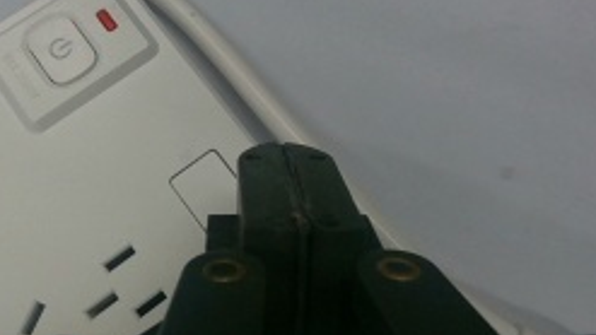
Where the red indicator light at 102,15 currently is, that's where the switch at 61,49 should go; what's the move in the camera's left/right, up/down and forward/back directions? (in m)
Right: 0.010 m, up: 0.009 m and forward: 0.003 m.
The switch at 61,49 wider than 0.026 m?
Nope.
